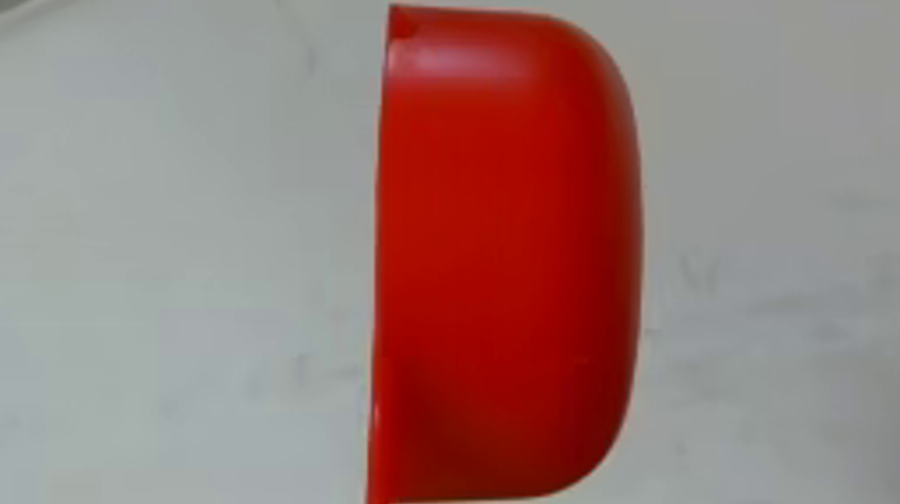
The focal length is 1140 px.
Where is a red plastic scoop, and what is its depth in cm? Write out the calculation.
Pixel: (509, 138)
Edges: (376, 333), (635, 342)
Size in pixels = sqrt((635 - 376)^2 + (342 - 333)^2) = 259 px
Actual size: about 2.4 cm
Depth = focal length * actual size / size in pixels = 1140 * 2.4 / 259 = 10.6 cm
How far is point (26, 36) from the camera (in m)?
0.54
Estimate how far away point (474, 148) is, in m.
0.10
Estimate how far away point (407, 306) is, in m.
0.10
